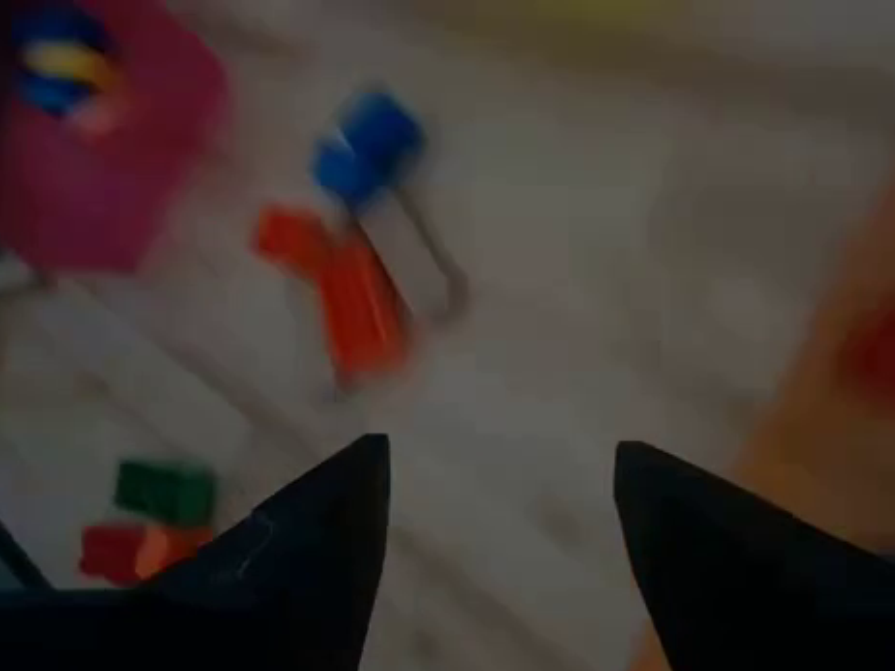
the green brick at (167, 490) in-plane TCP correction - 181 millimeters to the left and 155 millimeters down
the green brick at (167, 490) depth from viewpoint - 375 millimeters
